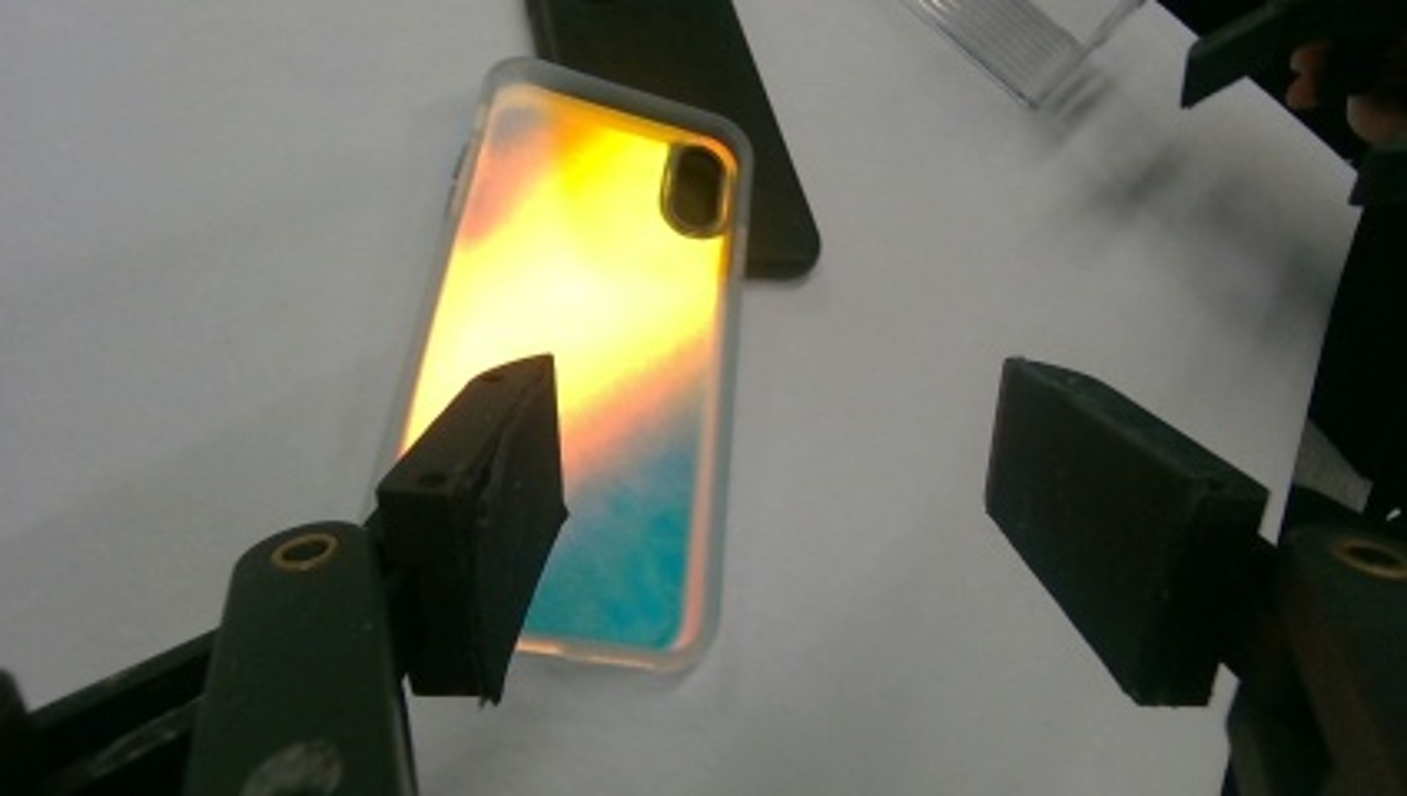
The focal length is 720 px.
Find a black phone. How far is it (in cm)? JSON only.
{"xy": [662, 44], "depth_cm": 23.6}
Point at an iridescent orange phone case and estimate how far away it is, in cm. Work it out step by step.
Position in the image: (598, 207)
Endpoints: (427, 350), (728, 374)
Apparent span = √((728 − 427)² + (374 − 350)²) = 302 px
Physical span ≈ 7.6 cm
Depth = focal length × physical span / apparent span = 720 × 7.6 / 302 = 18.1 cm
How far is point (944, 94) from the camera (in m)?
0.310
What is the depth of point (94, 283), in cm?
14.7
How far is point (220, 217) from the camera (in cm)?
16.4
